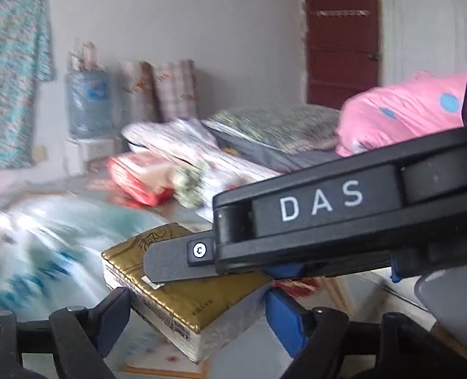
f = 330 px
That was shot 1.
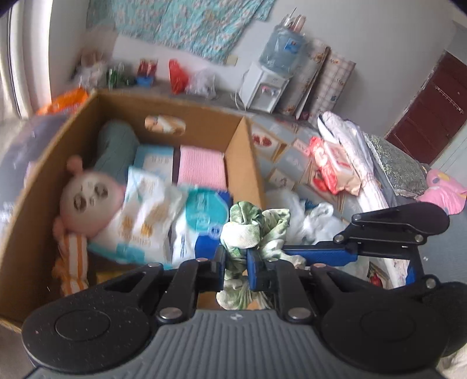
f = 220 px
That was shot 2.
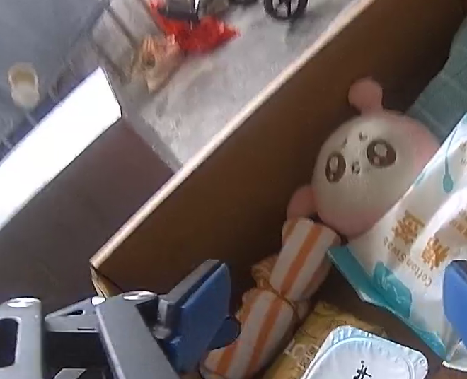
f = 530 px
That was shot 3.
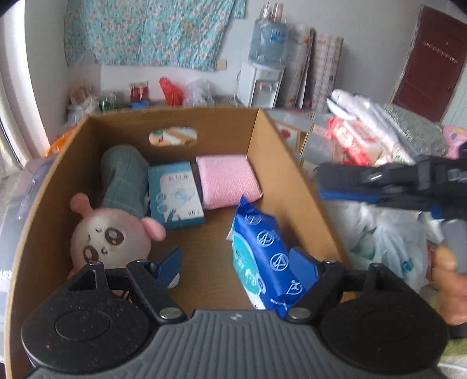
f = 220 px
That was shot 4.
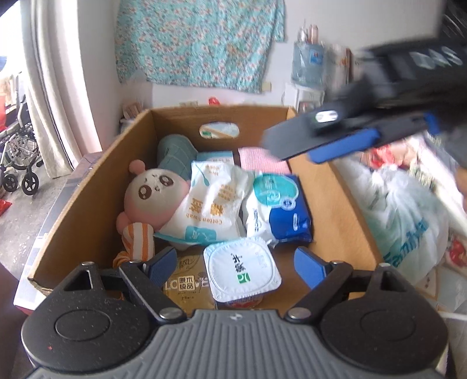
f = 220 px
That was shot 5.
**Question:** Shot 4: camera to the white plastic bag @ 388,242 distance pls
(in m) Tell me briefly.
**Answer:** That's 0.20 m.

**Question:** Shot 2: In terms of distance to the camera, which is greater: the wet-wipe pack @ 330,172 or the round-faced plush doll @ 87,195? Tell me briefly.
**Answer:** Farther: the wet-wipe pack

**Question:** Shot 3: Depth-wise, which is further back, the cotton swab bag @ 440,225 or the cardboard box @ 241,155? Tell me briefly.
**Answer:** the cardboard box

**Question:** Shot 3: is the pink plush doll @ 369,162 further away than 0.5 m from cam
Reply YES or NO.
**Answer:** NO

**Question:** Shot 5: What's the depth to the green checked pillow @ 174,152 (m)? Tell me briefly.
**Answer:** Roughly 0.36 m.

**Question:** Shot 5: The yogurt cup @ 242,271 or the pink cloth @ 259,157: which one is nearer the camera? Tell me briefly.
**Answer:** Closer: the yogurt cup

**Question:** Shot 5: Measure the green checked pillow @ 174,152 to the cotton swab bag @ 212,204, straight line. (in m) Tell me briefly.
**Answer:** 0.15 m or so.

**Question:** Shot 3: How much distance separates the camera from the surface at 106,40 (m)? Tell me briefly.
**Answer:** It's 2.42 m away.

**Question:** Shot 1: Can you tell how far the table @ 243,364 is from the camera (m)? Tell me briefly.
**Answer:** 0.23 m, roughly.

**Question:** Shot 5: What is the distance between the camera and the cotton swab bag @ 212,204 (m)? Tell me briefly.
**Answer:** Roughly 0.27 m from the viewpoint.

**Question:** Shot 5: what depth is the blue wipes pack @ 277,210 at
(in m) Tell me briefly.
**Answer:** Close to 0.27 m.

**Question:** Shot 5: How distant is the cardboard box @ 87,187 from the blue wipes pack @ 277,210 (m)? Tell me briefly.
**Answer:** Roughly 0.24 m in a straight line.

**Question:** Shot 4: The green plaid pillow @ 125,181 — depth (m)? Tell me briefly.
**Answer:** Depth: 0.27 m.

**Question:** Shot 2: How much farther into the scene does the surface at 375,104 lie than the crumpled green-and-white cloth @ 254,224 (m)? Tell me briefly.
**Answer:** Estimated 1.90 m.

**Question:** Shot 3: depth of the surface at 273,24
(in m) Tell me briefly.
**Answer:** The depth is 1.95 m.

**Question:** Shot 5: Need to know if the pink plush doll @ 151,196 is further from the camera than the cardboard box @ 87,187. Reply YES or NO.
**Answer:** YES

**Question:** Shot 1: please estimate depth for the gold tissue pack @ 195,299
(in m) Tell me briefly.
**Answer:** Approximately 0.12 m.

